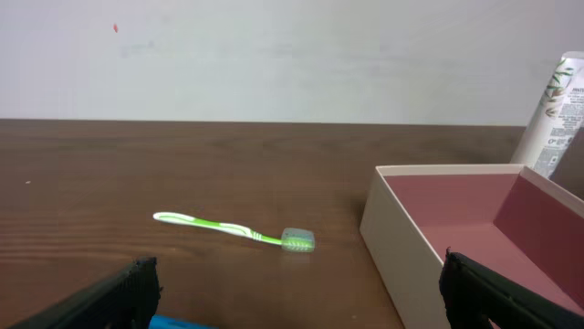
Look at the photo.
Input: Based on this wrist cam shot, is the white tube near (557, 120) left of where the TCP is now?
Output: no
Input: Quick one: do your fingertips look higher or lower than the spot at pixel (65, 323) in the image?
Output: higher
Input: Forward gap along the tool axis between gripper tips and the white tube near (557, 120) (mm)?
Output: 279 millimeters
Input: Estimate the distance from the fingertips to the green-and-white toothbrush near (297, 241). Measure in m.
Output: 0.229 meters
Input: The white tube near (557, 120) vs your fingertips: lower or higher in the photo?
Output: higher
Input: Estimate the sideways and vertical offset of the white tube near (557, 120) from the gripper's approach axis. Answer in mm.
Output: 325 millimeters to the right and 37 millimeters down
